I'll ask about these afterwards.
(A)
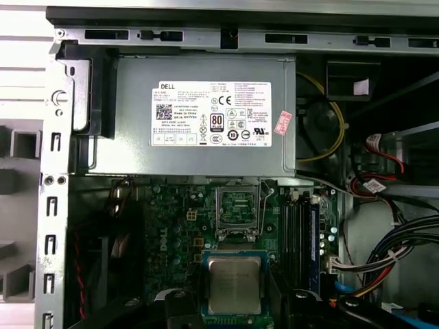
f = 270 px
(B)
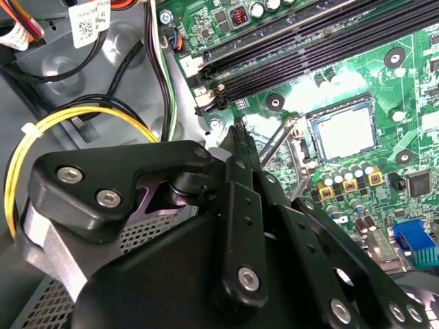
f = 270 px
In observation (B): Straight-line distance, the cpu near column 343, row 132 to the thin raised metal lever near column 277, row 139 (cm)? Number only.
4
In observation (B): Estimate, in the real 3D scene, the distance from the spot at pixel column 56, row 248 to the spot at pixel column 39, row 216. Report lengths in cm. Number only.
1
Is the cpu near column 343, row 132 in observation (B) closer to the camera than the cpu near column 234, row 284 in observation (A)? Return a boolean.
false
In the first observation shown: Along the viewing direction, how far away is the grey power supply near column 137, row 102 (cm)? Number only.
18
